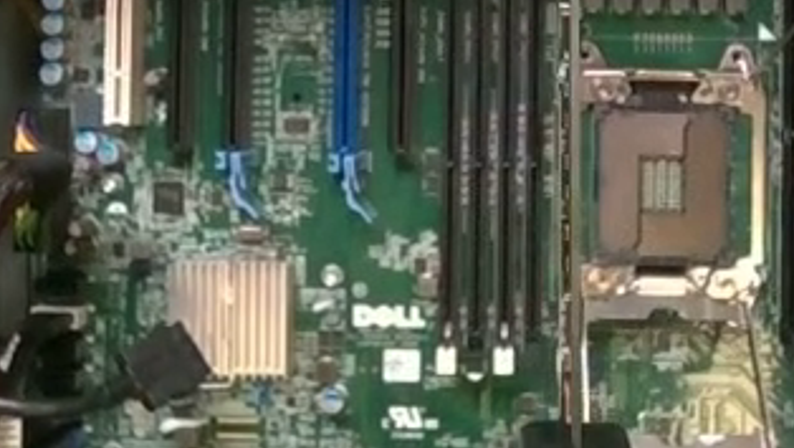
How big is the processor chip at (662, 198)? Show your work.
Actual size ≈ 5.8 cm
Endpoints: (662, 110), (662, 267)
Size in pixels = 267 - 110 = 157 px
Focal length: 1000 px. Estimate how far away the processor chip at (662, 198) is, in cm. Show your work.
Distance from the camera = focal length · actual size / size in pixels = 1000 · 5.8 / 157 = 36.9 cm
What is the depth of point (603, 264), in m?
0.366
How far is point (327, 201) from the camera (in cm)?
37.0
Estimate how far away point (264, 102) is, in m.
0.371
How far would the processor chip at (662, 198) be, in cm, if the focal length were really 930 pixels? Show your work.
Distance from the camera = focal length · actual size / size in pixels = 930 · 5.8 / 157 = 34.4 cm
